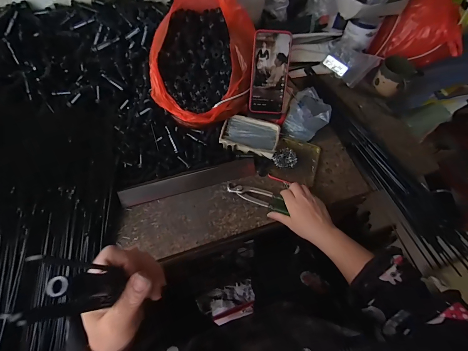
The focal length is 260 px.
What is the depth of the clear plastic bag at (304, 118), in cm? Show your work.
Opposite edges: (285, 134), (322, 99)
Physical size across the line of sight ≈ 12.1 cm
Size in pixels = √((322 − 285)² + (134 − 99)²) = 51 px
Depth = focal length × physical size / size in pixels = 260 × 12.1 / 51 = 61.7 cm
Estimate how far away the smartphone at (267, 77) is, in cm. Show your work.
Opposite edges: (273, 30), (266, 114)
Physical size across the line of sight ≈ 18.0 cm
Size in pixels = √((273 − 266)² + (114 − 30)²) = 84 px
Depth = focal length × physical size / size in pixels = 260 × 18.0 / 84 = 55.7 cm
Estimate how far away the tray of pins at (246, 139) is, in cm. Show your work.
Opposite edges: (221, 128), (278, 142)
Physical size across the line of sight ≈ 13.4 cm
Size in pixels = √((278 − 221)² + (142 − 128)²) = 59 px
Depth = focal length × physical size / size in pixels = 260 × 13.4 / 59 = 59.1 cm
